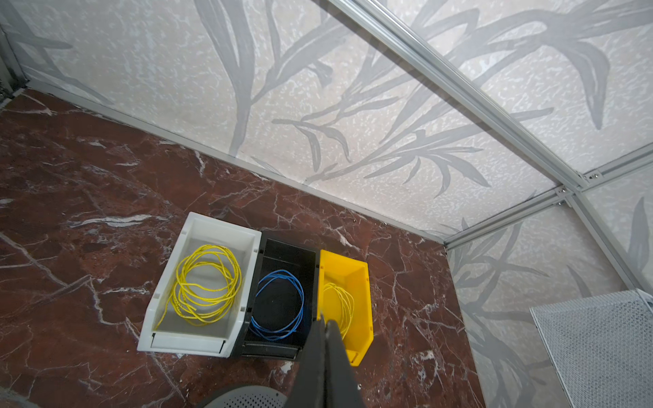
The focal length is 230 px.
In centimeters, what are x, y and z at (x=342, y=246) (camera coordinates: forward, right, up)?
(59.7, 4.4, -10.5)

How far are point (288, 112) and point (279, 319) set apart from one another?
1.279ft

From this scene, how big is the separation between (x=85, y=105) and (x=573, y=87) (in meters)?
0.937

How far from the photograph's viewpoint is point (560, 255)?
60.8 centimetres

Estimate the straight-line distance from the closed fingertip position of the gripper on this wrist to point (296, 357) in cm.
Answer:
35.6

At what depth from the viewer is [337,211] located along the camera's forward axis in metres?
0.647

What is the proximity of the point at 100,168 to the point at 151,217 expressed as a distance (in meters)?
0.120

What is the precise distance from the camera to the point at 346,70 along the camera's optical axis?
16.38 inches

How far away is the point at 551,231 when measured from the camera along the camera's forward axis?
63.6 centimetres

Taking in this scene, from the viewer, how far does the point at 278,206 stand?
555 millimetres

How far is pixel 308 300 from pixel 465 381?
19.98 inches

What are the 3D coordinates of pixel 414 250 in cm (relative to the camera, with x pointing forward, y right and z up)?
(73.6, 28.7, -14.2)

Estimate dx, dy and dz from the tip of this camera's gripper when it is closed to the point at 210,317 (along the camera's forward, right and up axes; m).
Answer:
(0.285, -0.190, -0.126)

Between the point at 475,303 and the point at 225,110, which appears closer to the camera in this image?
the point at 225,110

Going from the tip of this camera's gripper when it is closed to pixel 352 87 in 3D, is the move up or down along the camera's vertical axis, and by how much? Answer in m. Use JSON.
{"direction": "up", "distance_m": 0.259}

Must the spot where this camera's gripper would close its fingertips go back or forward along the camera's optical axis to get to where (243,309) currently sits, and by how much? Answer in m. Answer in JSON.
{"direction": "forward", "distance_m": 0.252}

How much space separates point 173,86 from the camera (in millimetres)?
445

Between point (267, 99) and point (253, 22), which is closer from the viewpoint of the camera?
point (253, 22)

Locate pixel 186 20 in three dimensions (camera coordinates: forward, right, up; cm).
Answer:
(36.2, -21.9, 27.0)

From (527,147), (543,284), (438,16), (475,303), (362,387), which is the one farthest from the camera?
(475,303)

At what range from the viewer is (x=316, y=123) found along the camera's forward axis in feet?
1.656

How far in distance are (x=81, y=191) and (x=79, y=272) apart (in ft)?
0.422

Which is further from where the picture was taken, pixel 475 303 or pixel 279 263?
pixel 475 303

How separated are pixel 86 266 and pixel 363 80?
0.531 meters

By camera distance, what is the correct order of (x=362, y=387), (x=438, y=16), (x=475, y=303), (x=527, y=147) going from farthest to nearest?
(x=475, y=303) → (x=527, y=147) → (x=362, y=387) → (x=438, y=16)

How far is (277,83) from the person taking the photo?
437 millimetres

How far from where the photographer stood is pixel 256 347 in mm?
363
